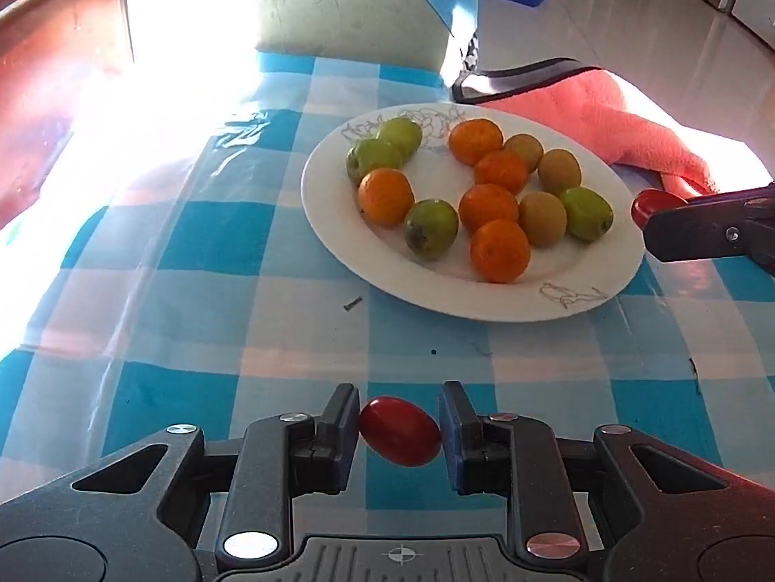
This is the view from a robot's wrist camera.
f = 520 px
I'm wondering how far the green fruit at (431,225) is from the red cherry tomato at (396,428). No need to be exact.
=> 137 mm
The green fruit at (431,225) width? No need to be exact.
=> 26 mm
